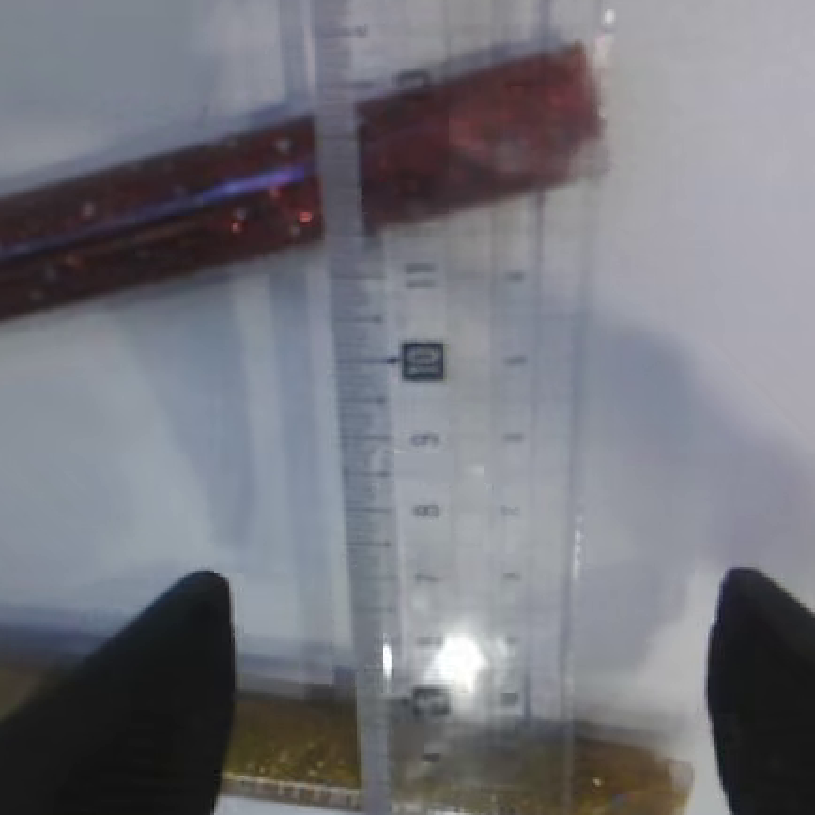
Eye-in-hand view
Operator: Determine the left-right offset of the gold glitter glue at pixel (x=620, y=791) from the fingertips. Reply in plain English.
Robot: About 2.2 cm right.
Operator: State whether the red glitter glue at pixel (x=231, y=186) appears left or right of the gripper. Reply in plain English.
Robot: Going by the photo, left.
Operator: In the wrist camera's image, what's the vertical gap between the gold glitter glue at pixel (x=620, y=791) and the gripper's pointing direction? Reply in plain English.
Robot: You need 3.2 cm down.
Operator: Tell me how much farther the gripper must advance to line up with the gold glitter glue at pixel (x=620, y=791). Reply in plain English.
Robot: Something like 0.7 cm.
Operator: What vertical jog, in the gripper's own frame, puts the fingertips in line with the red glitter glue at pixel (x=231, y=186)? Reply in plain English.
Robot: 5.8 cm up in the wrist view.
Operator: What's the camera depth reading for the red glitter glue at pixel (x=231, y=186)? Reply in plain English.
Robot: Around 10.0 cm.
